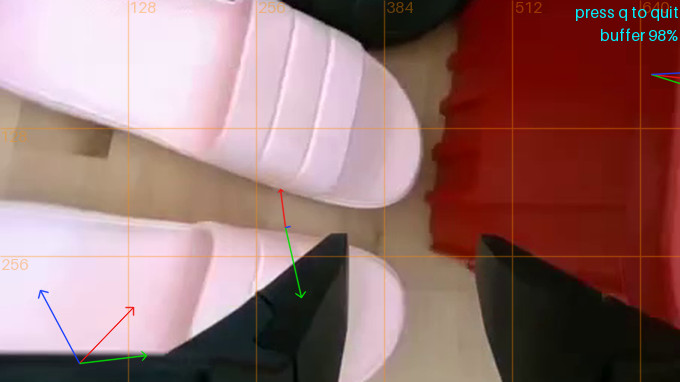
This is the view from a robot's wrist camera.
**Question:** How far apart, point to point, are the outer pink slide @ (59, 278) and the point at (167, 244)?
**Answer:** 5.7 cm

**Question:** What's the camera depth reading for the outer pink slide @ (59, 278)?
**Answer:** 27.0 cm

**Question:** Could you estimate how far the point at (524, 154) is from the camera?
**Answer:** 23.7 cm

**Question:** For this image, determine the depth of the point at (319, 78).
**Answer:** 25.8 cm

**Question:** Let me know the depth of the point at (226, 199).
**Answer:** 30.0 cm

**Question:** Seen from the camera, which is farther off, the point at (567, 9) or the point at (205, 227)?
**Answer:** The point at (205, 227)

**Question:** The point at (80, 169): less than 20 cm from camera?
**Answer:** No

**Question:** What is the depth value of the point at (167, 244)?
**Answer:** 28.3 cm

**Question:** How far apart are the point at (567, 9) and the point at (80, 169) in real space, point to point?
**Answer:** 26.8 cm

